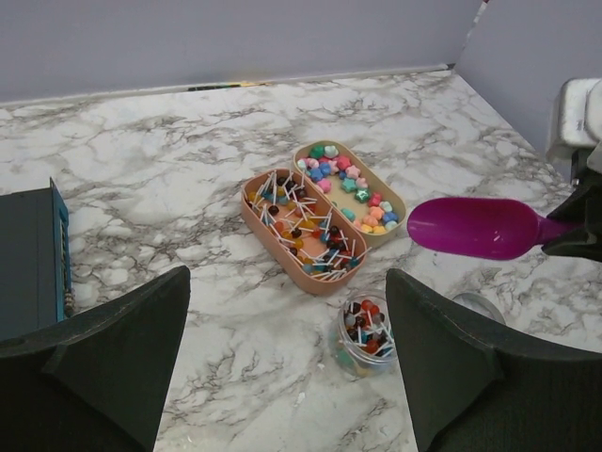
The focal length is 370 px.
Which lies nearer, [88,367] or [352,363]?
[88,367]

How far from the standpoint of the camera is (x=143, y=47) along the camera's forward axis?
605 millimetres

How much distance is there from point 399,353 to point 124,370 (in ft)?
0.292

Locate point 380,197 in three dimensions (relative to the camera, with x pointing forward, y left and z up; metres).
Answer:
(0.567, -0.117, 0.051)

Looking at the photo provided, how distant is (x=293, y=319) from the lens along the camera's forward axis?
1.476 feet

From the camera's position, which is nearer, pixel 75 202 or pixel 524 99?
pixel 75 202

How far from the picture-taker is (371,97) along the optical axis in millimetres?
766

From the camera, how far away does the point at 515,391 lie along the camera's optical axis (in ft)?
0.194

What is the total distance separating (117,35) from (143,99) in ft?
0.332

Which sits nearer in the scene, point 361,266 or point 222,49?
point 361,266

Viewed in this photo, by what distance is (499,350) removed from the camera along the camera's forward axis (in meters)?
0.068

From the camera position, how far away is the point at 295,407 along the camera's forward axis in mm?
392

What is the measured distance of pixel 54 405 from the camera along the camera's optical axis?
6.8cm

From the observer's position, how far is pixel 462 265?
1.800ft

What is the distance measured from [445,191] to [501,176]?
0.145m

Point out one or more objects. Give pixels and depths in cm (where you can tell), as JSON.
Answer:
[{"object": "orange tray", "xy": [265, 238], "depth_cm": 48.5}, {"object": "tan tray", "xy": [402, 210]}, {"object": "open jar", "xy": [366, 333], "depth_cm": 41.2}, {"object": "candies", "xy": [350, 184], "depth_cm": 57.6}]

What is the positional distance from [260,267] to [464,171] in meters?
0.434

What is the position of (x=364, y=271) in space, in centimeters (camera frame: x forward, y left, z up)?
(50.9, -8.3, -5.7)
